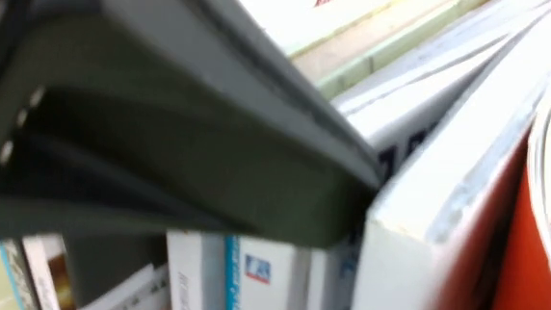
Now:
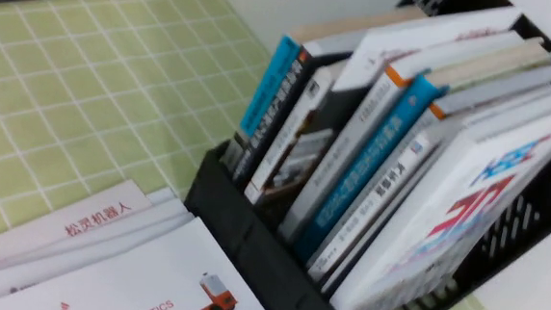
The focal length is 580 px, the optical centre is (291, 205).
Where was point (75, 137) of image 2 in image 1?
out of view
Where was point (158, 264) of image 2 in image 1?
out of view
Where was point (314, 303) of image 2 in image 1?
out of view
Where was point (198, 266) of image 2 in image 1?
out of view
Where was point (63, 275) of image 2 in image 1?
out of view
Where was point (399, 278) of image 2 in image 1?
out of view
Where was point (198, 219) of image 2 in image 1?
out of view
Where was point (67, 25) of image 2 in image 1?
out of view
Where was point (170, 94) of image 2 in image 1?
out of view
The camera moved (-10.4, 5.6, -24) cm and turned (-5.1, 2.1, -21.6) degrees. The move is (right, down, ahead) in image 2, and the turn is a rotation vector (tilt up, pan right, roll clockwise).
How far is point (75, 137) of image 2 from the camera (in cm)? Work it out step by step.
In image 1: out of view, so can't triangulate
Depth by eye ≈ 57.0 cm
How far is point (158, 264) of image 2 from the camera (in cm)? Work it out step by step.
In image 1: out of view, so can't triangulate
Depth by eye ≈ 52.0 cm
